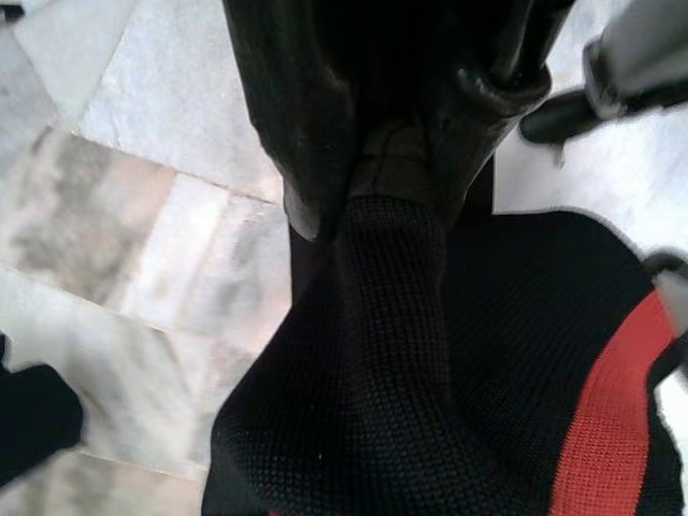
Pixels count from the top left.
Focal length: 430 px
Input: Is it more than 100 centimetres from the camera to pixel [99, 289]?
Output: No
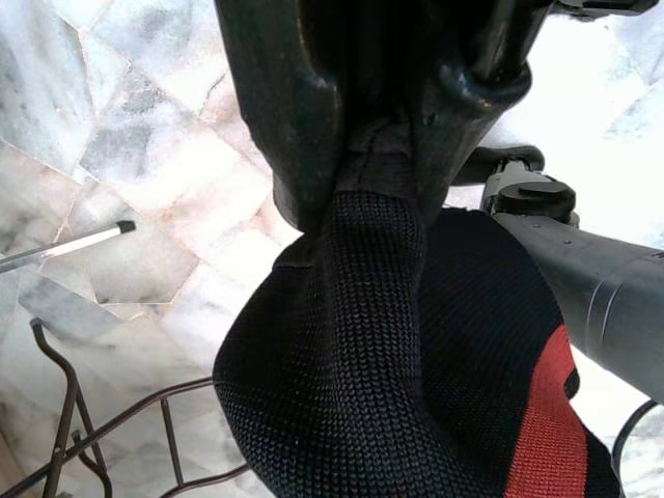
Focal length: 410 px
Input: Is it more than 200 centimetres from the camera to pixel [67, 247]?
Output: No
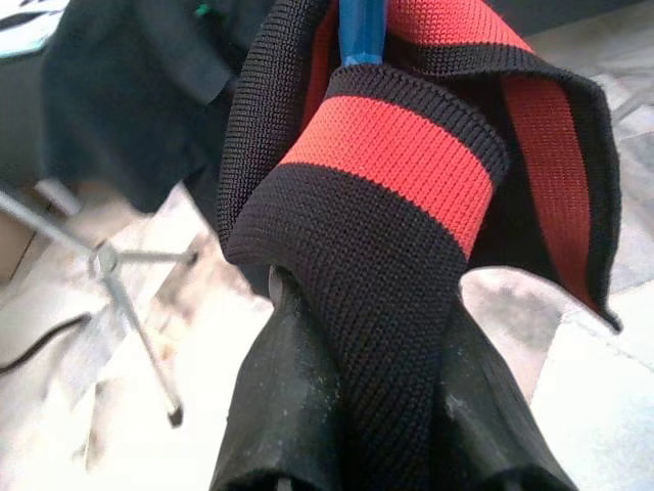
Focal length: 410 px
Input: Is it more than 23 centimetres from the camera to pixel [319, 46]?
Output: No
